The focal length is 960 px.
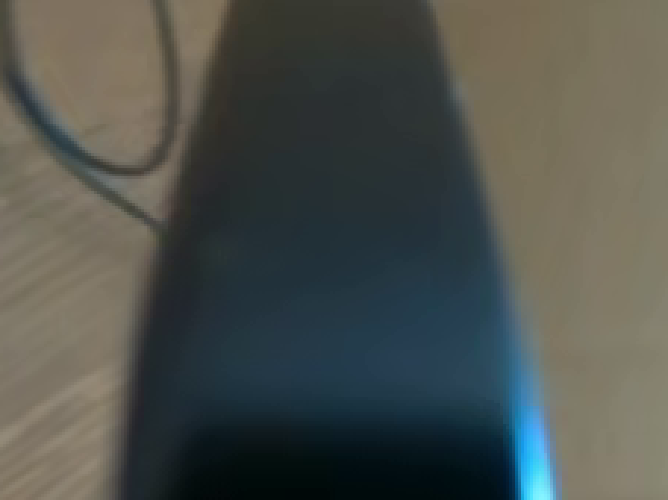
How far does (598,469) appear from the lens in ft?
3.39

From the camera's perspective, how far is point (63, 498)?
1.489 ft

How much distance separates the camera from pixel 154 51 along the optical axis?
1.879 feet

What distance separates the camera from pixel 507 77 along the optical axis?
37.38 inches

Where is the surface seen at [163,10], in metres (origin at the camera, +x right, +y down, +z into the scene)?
(-0.106, -0.149, 0.586)

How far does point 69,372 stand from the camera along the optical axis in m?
0.47

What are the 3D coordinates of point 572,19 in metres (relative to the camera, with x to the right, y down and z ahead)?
(0.231, -0.225, 0.913)

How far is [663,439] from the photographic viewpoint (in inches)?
39.42

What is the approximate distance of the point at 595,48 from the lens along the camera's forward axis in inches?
35.97

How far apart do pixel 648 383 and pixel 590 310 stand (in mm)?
96

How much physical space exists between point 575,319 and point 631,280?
0.231 feet

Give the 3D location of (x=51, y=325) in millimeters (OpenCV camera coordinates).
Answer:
(-134, 35, 458)

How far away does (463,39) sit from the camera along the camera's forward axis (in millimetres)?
954

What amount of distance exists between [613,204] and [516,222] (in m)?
0.10

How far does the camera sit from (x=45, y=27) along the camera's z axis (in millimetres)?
481
